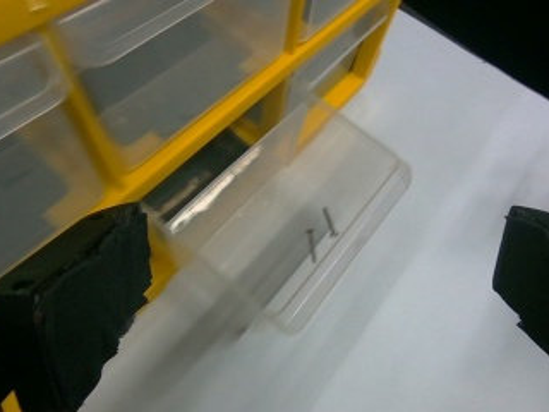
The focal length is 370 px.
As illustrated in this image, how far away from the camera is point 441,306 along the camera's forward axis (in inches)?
11.17

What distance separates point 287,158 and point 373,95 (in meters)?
0.140

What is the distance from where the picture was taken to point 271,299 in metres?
0.271

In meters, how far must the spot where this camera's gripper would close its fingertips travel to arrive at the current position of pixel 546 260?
0.057

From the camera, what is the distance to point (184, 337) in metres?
0.254

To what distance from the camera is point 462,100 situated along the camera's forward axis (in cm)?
38.2

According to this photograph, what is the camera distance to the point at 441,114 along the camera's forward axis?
1.213ft

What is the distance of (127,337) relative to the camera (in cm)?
25.0

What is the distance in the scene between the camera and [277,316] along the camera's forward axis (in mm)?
165

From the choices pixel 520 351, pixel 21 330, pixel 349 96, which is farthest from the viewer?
pixel 349 96

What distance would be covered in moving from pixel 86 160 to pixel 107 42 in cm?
5.3

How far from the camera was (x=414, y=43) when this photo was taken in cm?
41.1

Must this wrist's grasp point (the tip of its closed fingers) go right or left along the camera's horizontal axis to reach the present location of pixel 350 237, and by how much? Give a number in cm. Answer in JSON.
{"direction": "right", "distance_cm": 2.5}

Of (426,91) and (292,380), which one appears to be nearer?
(292,380)

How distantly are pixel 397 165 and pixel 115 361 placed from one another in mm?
214

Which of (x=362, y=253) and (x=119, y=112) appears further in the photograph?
(x=362, y=253)

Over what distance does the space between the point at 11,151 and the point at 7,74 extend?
0.109 feet

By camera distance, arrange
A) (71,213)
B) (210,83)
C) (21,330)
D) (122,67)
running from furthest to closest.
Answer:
(210,83) > (71,213) > (122,67) > (21,330)

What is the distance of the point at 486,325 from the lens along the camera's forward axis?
0.281 meters

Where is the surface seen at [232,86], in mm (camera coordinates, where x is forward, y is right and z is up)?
(193, -22, 61)

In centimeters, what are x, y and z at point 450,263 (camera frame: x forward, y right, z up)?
(30.0, 14.4, -4.7)

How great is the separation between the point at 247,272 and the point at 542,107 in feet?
1.194

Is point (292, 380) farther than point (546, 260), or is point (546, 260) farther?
point (292, 380)

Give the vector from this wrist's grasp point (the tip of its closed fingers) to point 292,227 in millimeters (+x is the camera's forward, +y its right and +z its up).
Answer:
(187, 1, -15)

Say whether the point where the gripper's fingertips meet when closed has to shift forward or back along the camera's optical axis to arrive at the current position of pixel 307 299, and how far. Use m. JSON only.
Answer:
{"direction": "forward", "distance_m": 0.058}

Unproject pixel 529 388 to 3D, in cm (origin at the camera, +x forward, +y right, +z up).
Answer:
(26.4, 18.7, -13.4)

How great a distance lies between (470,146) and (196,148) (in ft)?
0.936
